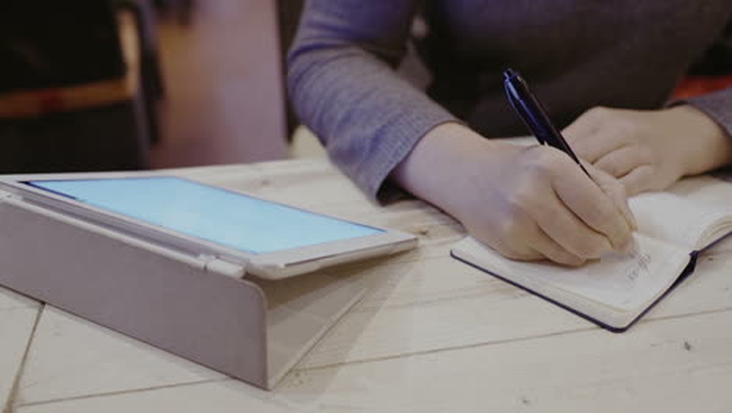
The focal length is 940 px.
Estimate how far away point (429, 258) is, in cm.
62.6
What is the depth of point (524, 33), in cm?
82.9
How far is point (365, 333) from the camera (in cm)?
55.3
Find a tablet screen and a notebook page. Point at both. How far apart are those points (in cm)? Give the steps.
Tablet screen: pixel (208, 211), depth ≈ 58.2 cm
Notebook page: pixel (593, 276), depth ≈ 58.7 cm
Gap across the image ≈ 24.3 cm
Depth gap = 58.7 − 58.2 = 0.5 cm
Total distance = √(gap across the image² + depth gap²) = √(24.3² + 0.5²) = 24.3 cm
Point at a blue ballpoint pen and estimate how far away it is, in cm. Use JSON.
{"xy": [535, 114], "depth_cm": 60.8}
